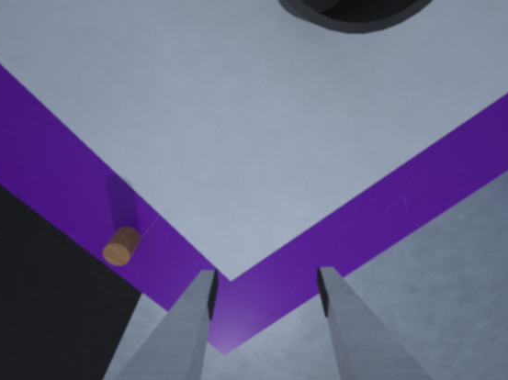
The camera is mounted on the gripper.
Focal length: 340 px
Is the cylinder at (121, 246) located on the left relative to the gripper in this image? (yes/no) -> yes
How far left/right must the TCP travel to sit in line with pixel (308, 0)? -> Roughly 2.4 cm right.
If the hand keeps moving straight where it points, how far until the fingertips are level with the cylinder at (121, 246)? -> 9.8 cm forward.
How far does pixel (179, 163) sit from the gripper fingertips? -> Something like 13.5 cm.
